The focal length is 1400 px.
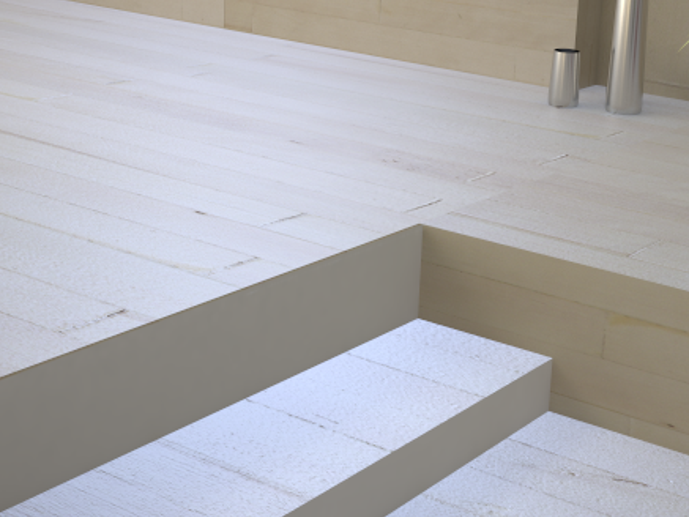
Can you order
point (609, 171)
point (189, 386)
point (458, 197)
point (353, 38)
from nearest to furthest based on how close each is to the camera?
point (189, 386), point (458, 197), point (609, 171), point (353, 38)

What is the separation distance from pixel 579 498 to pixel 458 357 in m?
0.35

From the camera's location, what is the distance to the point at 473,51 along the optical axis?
3.69m

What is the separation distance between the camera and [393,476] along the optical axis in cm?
198

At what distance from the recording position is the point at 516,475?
2101 mm

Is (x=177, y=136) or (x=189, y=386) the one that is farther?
(x=177, y=136)

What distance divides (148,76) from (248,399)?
1.58 m

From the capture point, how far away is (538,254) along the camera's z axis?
7.41ft

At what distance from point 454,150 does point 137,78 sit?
96 cm

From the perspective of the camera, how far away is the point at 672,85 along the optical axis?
3497 millimetres

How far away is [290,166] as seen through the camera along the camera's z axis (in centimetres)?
273

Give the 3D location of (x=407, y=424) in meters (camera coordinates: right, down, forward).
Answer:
(0.09, 0.24, 2.04)

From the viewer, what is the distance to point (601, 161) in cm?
285

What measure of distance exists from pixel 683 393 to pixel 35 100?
1701 mm

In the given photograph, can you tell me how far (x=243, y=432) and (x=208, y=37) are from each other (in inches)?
89.5

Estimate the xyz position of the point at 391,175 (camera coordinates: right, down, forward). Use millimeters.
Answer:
(91, -159, 2685)

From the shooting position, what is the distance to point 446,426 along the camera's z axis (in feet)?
6.77

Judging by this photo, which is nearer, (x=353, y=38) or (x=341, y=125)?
(x=341, y=125)

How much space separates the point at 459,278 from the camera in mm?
2369

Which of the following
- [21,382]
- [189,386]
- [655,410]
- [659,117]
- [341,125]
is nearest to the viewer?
[21,382]

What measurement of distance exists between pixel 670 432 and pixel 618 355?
0.47 ft

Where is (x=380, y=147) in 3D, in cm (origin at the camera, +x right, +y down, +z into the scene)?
(8, -23, 290)

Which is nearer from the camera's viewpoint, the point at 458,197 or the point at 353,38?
the point at 458,197
